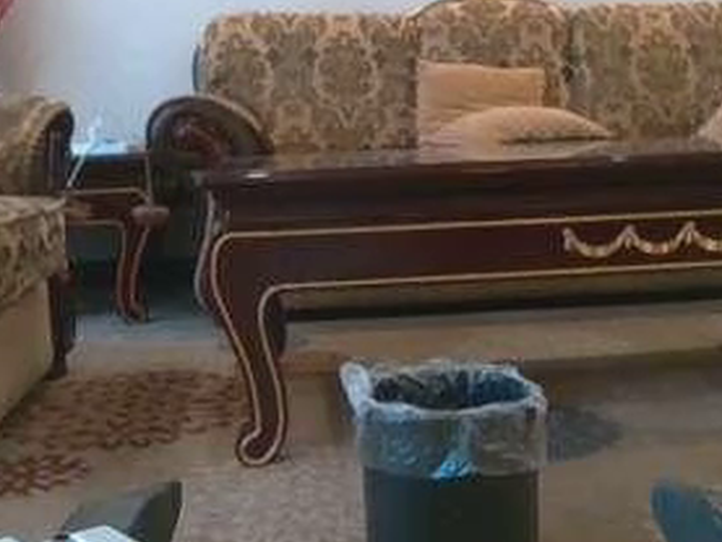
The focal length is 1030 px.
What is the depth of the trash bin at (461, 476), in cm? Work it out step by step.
True span: about 20.6 cm
Edge pixels: (363, 476), (538, 476)
Span in pixels = 538 - 363 = 175 px
Distance from the camera = focal length * true span / span in pixels = 1030 * 20.6 / 175 = 121.2 cm
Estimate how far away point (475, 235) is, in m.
1.785
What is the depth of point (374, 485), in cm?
123.2
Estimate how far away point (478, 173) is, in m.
1.743
